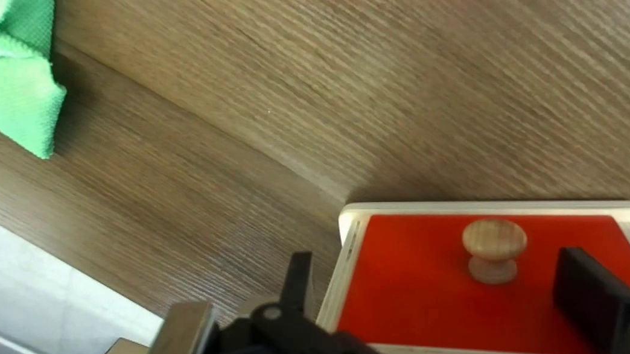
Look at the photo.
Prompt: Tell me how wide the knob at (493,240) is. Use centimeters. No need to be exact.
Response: ~2cm

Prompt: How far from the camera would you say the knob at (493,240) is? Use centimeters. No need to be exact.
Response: ~18cm

